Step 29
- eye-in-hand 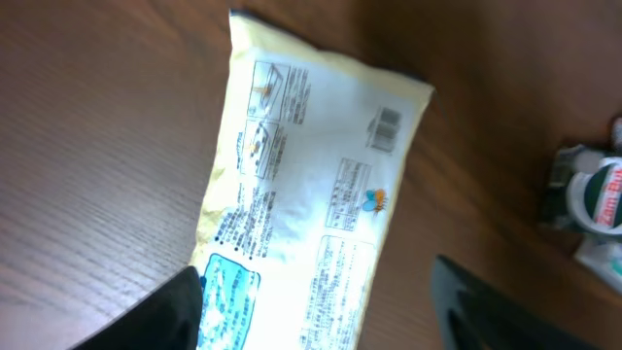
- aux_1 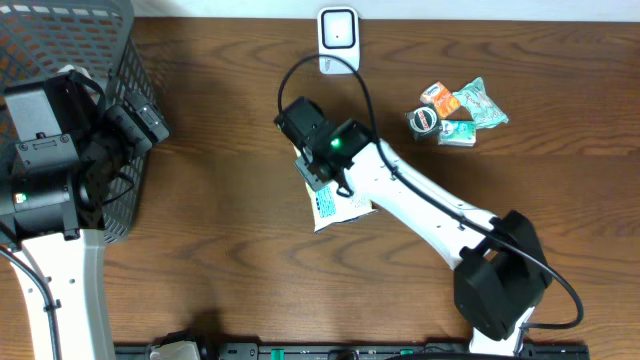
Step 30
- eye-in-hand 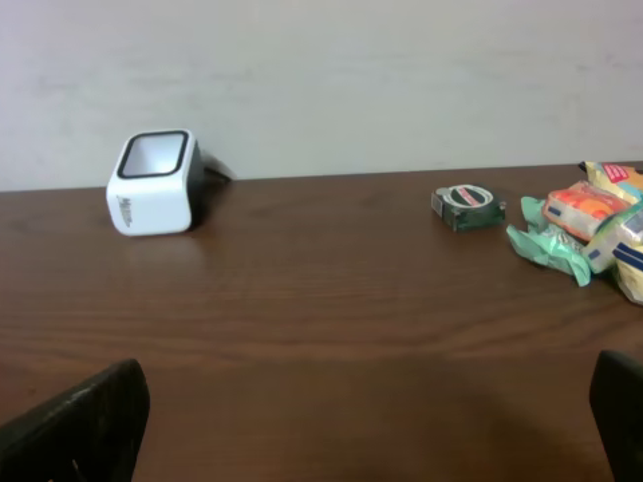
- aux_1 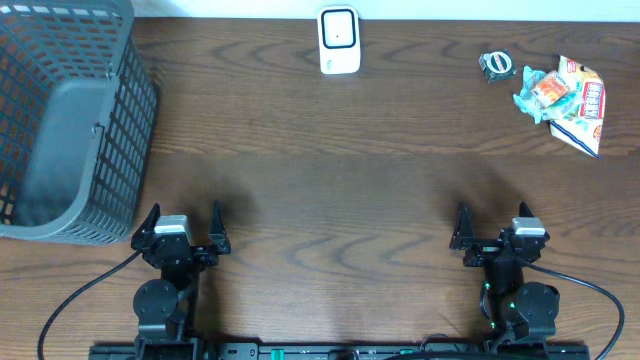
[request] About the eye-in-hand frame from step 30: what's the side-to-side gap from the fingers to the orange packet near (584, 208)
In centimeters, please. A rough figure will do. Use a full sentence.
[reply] Centering the tool tip on the orange packet near (584, 208) calls for a sideways translation of 20 centimetres right.
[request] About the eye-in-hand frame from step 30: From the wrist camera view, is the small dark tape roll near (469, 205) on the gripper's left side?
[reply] Nope
